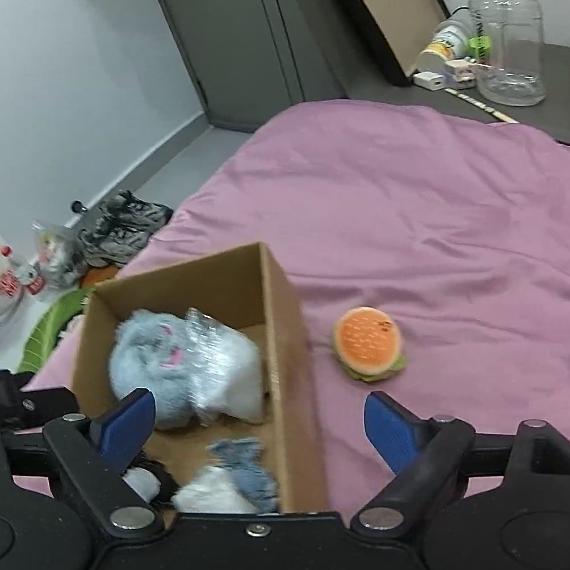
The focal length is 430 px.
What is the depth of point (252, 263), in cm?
30.2
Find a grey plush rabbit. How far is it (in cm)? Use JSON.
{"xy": [147, 365], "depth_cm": 28.8}
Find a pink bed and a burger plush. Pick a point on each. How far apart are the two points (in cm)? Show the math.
Pink bed: at (473, 215), depth: about 35.7 cm
Burger plush: at (368, 343), depth: about 29.3 cm
Offset in the image plane: about 16.4 cm
Depth offset = 35.7 - 29.3 = 6.4 cm
Total distance = sqrt(offset in the image plane^2 + depth offset^2) = sqrt(16.4^2 + 6.4^2) = 17.6 cm
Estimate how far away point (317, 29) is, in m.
0.558
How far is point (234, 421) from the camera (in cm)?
31.0
